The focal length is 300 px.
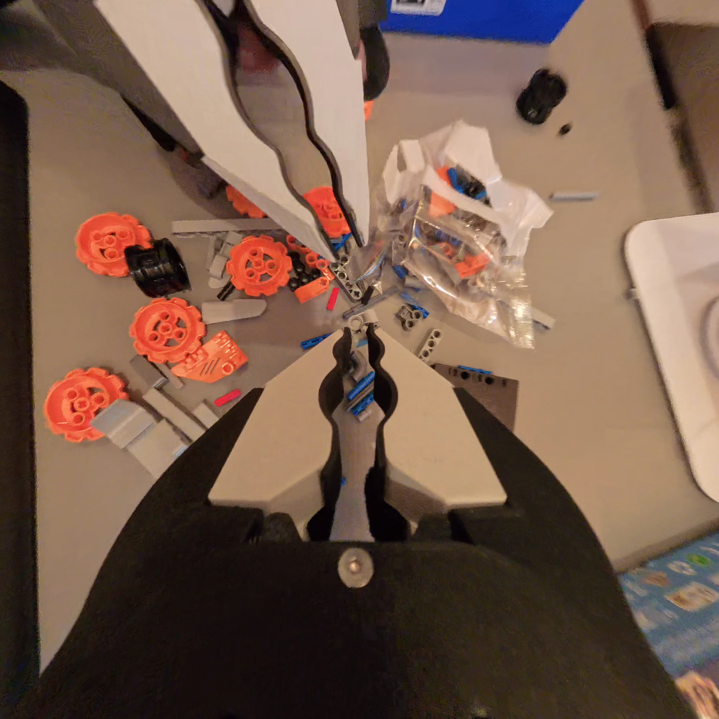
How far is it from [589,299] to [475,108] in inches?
7.03

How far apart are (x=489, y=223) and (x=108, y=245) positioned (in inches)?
9.11

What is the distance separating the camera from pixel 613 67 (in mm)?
272

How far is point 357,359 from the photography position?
19.6 centimetres

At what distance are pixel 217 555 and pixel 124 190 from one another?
0.790 ft

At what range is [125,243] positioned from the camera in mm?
185

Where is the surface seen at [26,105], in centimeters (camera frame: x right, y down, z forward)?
(-21.5, -16.3, 19.4)

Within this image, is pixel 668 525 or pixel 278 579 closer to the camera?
pixel 278 579

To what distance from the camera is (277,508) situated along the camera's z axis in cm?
6.3

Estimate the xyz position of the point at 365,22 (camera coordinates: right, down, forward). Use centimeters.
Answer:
(0.2, -12.5, 11.2)

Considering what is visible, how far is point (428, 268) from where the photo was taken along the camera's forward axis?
0.19 meters

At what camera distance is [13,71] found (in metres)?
0.20

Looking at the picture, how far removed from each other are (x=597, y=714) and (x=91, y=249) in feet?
0.86

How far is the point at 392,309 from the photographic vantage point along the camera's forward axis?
0.693ft

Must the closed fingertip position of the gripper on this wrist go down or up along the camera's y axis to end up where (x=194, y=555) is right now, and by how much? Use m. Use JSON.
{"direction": "down", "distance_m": 0.050}

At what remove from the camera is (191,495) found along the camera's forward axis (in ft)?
0.21

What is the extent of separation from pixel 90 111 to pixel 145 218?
0.273ft

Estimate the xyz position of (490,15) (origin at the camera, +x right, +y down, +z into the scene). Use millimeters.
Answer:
(103, -270, 237)

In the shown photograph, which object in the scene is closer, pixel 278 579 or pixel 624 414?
pixel 278 579

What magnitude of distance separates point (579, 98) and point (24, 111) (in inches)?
16.36

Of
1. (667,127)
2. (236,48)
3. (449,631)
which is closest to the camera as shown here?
(449,631)

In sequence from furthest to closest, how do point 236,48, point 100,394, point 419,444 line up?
point 100,394 → point 236,48 → point 419,444

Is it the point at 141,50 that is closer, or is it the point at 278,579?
the point at 278,579

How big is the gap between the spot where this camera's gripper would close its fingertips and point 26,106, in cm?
26.4

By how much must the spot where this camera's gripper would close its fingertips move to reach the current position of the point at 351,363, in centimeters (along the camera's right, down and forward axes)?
(-0.6, 1.7, 4.4)

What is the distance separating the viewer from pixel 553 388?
22.0cm

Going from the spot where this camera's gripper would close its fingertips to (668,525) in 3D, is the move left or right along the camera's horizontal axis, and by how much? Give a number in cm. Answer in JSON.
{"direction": "right", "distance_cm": 22.1}
